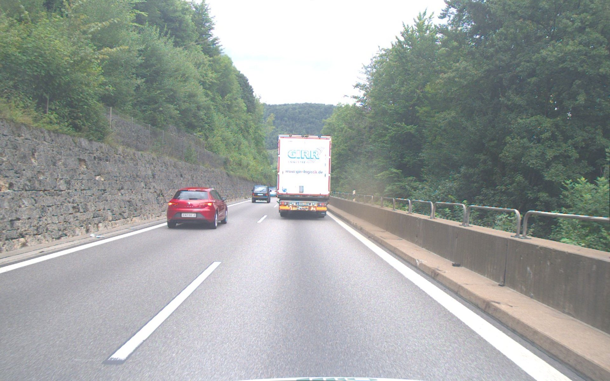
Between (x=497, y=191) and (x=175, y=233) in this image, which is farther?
(x=497, y=191)

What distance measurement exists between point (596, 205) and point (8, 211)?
15.3 metres

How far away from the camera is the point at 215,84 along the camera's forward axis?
251 ft

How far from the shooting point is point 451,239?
34.9ft

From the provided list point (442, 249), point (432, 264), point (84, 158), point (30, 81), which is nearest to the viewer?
point (432, 264)

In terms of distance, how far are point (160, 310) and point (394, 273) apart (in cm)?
459

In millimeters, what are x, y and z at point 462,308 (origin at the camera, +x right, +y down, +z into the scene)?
(2001, 1513, 6718)

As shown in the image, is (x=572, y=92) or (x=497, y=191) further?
(x=497, y=191)

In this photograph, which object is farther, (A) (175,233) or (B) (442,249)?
(A) (175,233)

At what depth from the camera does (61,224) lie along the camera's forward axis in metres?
13.6

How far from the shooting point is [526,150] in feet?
62.1

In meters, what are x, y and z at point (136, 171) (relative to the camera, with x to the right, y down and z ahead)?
(-7.17, -0.62, 21.19)

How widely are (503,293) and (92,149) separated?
14.3 metres

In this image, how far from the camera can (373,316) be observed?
20.4ft

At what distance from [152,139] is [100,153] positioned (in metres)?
11.0

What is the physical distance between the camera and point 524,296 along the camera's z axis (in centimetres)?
697

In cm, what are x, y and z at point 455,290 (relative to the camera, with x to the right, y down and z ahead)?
(224, 152, 790)

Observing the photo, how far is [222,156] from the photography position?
51.8 meters

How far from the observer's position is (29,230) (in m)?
11.9

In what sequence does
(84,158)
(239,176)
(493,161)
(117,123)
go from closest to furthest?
1. (84,158)
2. (117,123)
3. (493,161)
4. (239,176)

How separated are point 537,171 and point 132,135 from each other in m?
18.4

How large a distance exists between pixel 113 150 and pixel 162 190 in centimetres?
580

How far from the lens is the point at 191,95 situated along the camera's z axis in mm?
38434
